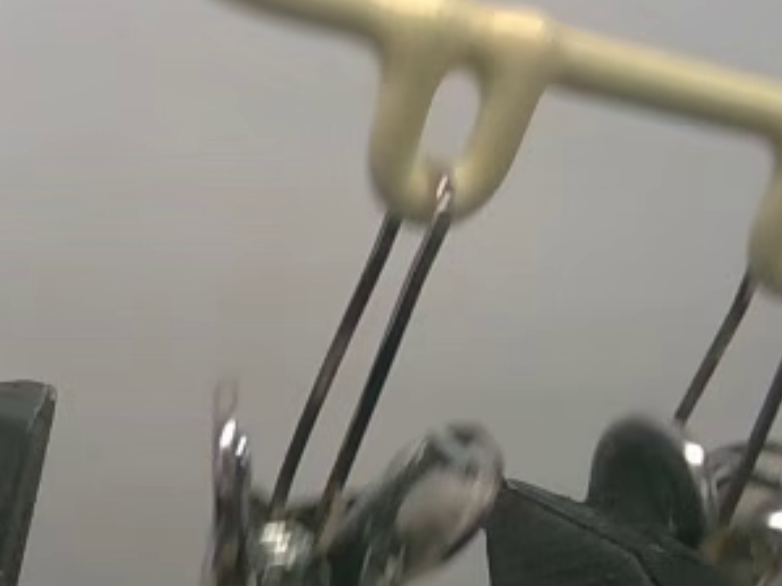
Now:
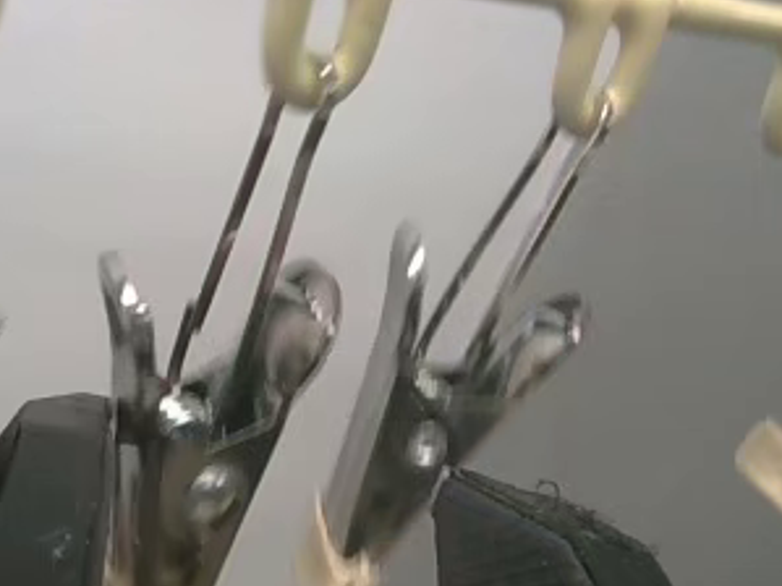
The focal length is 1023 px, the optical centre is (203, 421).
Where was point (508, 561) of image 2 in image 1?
on the gripper
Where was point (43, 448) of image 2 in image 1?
on the gripper
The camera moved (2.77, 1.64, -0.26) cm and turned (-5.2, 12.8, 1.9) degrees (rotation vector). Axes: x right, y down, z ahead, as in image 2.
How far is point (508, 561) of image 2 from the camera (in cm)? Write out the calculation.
Match in image 1: it moves with the camera, so can't triangulate
Estimated depth ≈ 8.7 cm
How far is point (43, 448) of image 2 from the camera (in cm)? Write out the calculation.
Match in image 1: it moves with the camera, so can't triangulate
Estimated depth ≈ 8.5 cm
